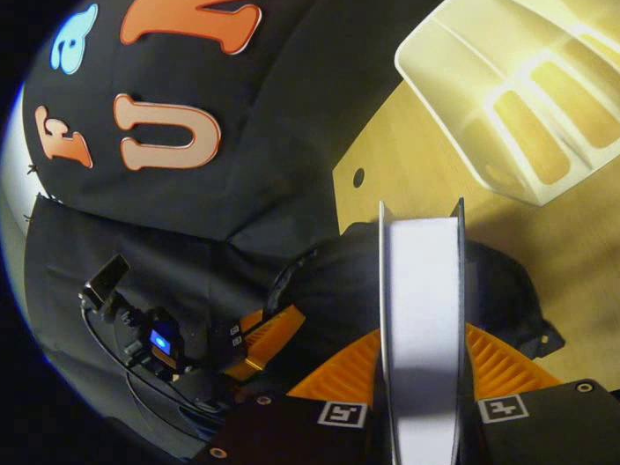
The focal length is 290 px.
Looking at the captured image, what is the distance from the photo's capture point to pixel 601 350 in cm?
15.8

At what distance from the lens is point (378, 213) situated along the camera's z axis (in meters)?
0.631

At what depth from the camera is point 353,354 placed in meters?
0.120

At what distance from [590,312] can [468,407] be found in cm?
27.9

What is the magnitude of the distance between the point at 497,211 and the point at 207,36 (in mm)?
615

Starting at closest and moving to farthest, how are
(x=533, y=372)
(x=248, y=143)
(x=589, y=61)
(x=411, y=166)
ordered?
1. (x=533, y=372)
2. (x=589, y=61)
3. (x=411, y=166)
4. (x=248, y=143)

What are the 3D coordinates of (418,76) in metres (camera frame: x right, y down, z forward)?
(0.123, -0.227, 0.292)

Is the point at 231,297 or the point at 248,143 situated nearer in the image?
the point at 248,143

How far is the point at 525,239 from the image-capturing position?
27.9cm

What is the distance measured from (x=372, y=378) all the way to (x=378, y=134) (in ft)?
2.203

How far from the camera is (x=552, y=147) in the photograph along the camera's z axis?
238mm

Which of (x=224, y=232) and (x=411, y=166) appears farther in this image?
(x=224, y=232)

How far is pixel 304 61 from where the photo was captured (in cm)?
48.8

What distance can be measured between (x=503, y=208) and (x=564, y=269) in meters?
0.132

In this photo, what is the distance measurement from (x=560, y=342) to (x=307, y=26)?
0.683 metres

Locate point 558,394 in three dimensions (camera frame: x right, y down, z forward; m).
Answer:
(0.065, 0.060, 0.047)

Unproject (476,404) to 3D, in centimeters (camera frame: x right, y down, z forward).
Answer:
(4.2, 6.1, 6.0)

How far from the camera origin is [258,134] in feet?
2.286

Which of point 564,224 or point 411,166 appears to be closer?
point 564,224

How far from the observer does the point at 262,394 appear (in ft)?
0.269

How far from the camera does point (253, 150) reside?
29.64 inches

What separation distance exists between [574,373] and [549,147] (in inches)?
13.15

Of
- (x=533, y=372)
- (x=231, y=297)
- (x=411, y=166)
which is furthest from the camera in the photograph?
(x=231, y=297)
